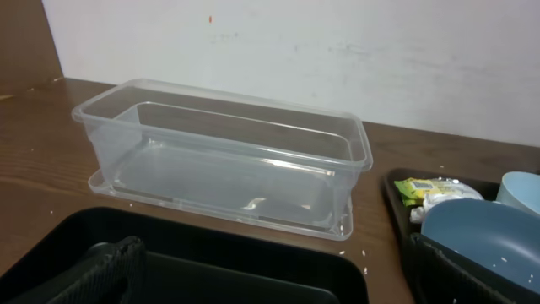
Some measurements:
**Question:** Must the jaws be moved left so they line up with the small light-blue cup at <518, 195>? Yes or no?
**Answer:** no

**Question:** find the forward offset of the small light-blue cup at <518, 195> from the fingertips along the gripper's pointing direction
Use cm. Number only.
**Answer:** 23.1

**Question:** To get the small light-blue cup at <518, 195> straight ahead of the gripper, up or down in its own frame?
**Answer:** down

